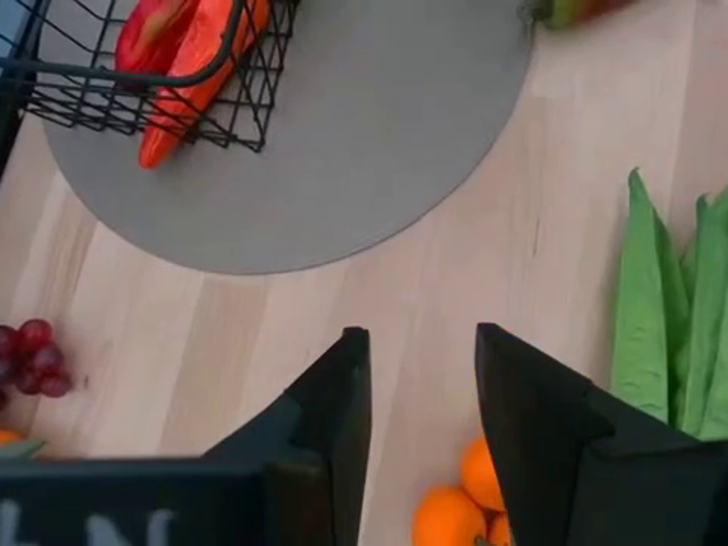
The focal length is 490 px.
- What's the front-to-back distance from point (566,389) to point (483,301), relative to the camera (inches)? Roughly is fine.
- 9 in
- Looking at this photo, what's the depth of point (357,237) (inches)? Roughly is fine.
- 13 in
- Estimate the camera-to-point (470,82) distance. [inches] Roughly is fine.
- 13 in
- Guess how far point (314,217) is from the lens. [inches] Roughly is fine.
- 13 in
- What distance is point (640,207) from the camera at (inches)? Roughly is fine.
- 11 in
